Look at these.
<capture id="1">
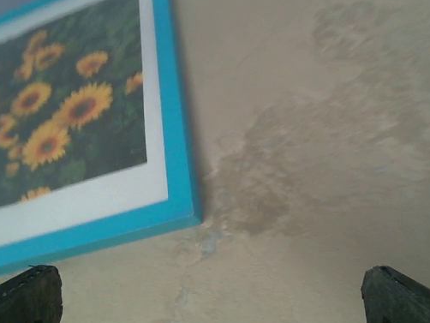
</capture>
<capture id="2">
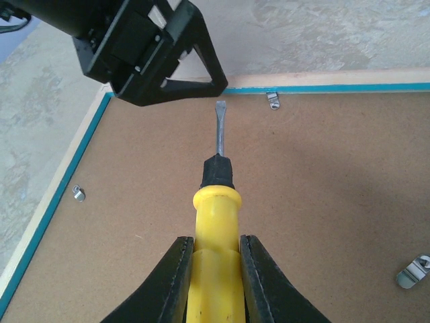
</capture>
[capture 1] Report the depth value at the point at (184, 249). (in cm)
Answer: 25.4
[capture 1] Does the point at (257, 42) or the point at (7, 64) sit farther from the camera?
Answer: point at (7, 64)
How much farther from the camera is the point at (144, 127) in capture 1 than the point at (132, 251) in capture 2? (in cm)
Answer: 12.2
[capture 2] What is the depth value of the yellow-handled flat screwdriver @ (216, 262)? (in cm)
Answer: 8.2
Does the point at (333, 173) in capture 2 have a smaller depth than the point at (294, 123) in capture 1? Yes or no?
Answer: yes
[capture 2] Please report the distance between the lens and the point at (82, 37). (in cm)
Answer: 15.9
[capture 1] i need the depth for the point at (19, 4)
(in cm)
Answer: 57.0
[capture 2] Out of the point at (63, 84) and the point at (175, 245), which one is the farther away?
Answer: point at (63, 84)
